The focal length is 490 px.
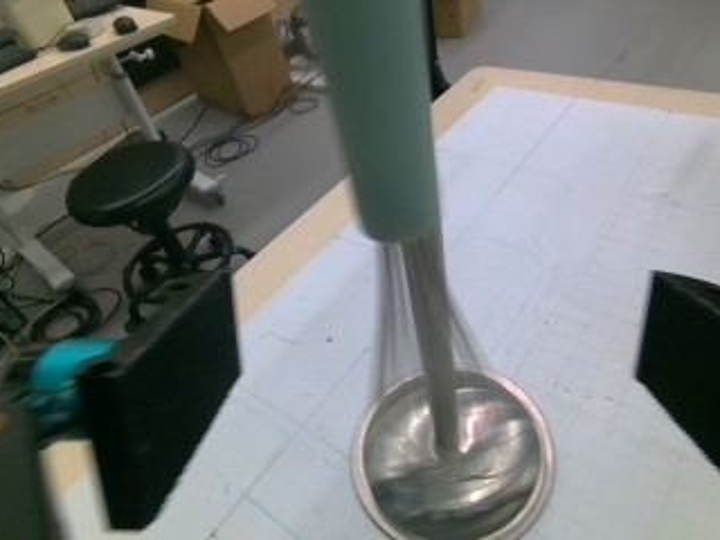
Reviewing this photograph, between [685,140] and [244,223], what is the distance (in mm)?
1389

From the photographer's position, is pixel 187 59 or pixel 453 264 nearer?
pixel 453 264

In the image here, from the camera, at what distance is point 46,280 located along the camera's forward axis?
5.337ft

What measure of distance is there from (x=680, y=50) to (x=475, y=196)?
2.162 metres

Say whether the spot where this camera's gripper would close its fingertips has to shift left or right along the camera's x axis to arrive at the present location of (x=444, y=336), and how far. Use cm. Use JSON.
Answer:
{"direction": "right", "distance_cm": 2.8}

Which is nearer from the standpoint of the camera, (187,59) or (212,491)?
(212,491)

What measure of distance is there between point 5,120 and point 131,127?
0.684m

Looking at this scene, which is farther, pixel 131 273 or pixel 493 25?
pixel 493 25

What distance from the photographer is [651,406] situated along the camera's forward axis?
35.1 centimetres

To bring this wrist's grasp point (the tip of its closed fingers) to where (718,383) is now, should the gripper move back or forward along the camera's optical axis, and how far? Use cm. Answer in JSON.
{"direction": "back", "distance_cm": 4.1}

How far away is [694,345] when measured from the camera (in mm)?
77

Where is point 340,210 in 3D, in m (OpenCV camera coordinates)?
(-0.022, -0.073, 0.601)

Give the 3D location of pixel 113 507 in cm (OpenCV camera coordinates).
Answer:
(-3.4, 3.3, 6.9)

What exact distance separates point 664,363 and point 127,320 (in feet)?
5.202

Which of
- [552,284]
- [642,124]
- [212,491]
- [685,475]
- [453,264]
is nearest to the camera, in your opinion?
[685,475]

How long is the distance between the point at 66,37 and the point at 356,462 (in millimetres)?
1464

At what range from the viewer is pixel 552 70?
212.7 centimetres

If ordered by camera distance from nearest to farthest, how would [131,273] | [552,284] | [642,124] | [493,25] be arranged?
[552,284], [642,124], [131,273], [493,25]

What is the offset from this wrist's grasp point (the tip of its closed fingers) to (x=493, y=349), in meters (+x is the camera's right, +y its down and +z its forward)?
(0.099, 0.061, 0.301)

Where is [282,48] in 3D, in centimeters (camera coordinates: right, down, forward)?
(-38.0, -109.5, 243.4)

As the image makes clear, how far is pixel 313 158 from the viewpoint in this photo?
192.7cm

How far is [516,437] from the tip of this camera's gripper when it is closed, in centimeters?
28.1

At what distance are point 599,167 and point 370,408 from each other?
1.312 feet

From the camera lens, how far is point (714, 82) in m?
1.828

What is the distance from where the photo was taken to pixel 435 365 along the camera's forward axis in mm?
270

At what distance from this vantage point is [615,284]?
0.437 m

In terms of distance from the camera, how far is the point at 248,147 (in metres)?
2.085
